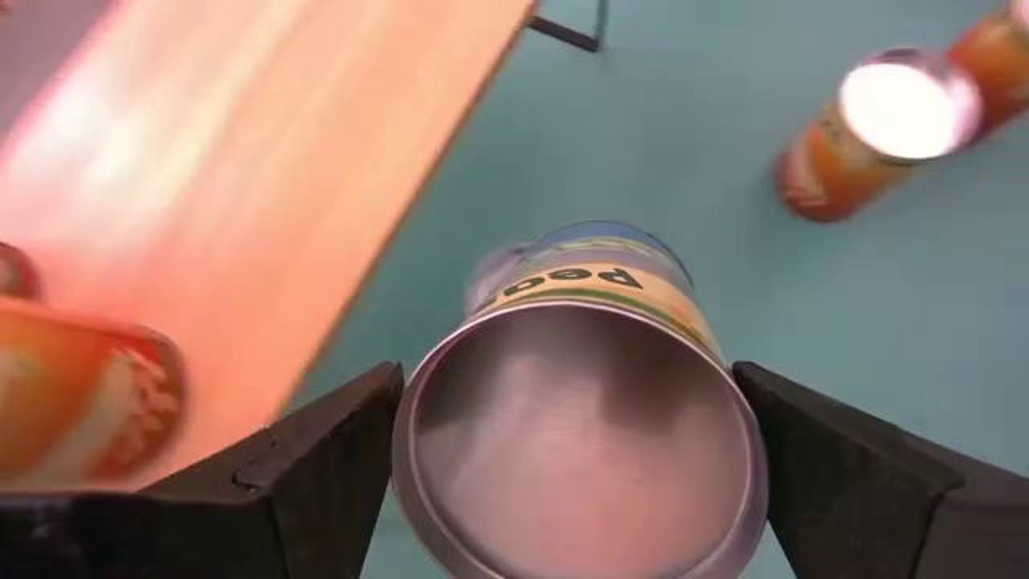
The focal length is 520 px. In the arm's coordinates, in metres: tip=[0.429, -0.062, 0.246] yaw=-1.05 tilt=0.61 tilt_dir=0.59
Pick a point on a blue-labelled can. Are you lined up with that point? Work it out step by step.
Blue-labelled can: at (582, 409)
Spot straight below the gripper: (567, 385)
Offset right in the image: about 0.003 m
Offset up in the image: about -0.005 m
Image right, in the arm's axes = (cos(yaw), sin(yaw)) = (cos(-1.05), sin(-1.05)) = (0.498, -0.867)
Image up, in the arm's axes = (-sin(yaw), cos(yaw)) = (0.867, 0.498)
Move = offset right * image right + offset up * image up = 0.003 * (0.498, -0.867) + (-0.005) * (0.867, 0.498) = (-0.003, -0.005) m
Target = tip + move = (0.429, -0.062) + (-0.003, -0.005) = (0.426, -0.067) m
Length of the move = sqrt((-0.003)^2 + (-0.005)^2) = 0.006 m
Lined up (within 0.02 m)? 0.006 < 0.02, so yes
